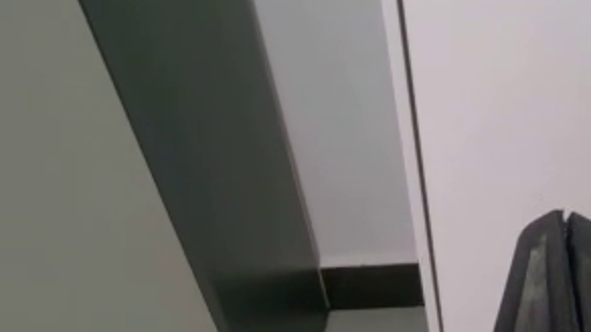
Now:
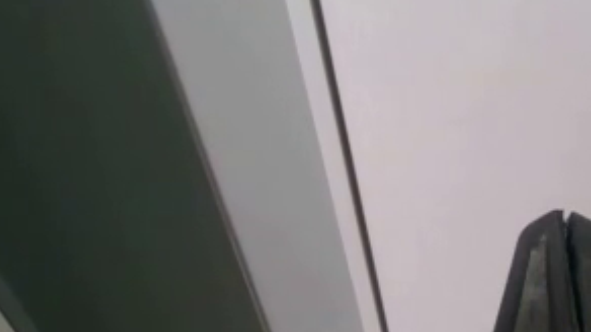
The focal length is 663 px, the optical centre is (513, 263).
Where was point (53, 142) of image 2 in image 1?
[174, 40]
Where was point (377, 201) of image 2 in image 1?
[419, 74]
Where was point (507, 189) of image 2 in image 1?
[515, 68]
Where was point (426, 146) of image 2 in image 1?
[456, 31]
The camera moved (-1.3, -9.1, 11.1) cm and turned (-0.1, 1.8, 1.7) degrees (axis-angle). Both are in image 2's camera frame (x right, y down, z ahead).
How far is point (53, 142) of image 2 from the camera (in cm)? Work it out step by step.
Match in image 1: (174, 40)
Lens distortion: small
Corrected for the turn = (174, 40) rotated by (0.1, -1.8, -1.7) degrees = (140, 46)
Disparity in y = 46 - 142 = -96 px
Pixels from centre = 46 - 263 = -217 px
Depth = (focal length × move down - pixels from centre × move ahead) / disparity = (663 × (-9.1) - (-217) × 11.1) / (-96) = (-6033.3 - (-2408.7)) / (-96) = -3624.6 / (-96) = 37.8 cm
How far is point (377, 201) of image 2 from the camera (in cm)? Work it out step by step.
Match in image 1: (419, 74)
Lens distortion: small
Corrected for the turn = (419, 74) rotated by (0.1, -1.8, -1.7) degrees = (392, 75)
Disparity in y = 75 - 201 = -126 px
Pixels from centre = 75 - 263 = -188 px
Depth = (focal length × move down - pixels from centre × move ahead) / disparity = (663 × (-9.1) - (-188) × 11.1) / (-126) = (-6033.3 - (-2086.8)) / (-126) = -3946.5 / (-126) = 31.3 cm
